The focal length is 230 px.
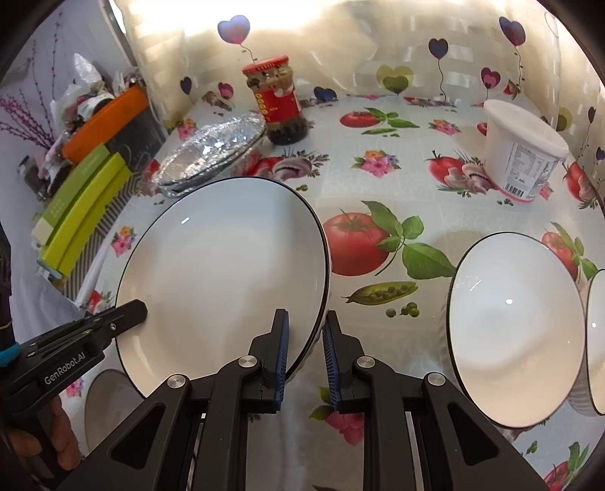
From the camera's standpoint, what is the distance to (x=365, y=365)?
7.4 cm

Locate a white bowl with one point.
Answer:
(516,329)

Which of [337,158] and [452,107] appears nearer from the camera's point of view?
[337,158]

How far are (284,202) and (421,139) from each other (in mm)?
248

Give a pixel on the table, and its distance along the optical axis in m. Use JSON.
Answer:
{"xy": [378, 181], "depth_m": 0.238}

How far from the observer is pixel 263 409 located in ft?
0.210

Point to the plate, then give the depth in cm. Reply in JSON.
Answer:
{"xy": [223, 280], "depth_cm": 16.8}

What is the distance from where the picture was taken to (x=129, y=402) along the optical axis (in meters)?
0.147

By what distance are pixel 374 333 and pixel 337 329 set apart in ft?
0.240

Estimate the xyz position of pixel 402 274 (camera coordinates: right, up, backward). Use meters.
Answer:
(0.082, -0.014, -0.176)

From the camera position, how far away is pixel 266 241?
0.166m

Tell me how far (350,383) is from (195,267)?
0.501ft

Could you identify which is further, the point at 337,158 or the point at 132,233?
the point at 132,233

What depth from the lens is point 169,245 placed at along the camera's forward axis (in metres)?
0.184

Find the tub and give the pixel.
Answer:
(522, 151)

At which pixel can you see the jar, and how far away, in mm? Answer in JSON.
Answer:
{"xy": [278, 102], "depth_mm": 265}

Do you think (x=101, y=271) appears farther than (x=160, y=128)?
No

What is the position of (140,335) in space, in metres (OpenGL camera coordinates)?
(-0.127, -0.062, -0.144)

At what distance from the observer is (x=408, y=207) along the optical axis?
210 mm

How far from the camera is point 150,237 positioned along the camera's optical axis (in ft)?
0.581

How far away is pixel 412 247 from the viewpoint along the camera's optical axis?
0.611 feet

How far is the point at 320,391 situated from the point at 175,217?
0.185m
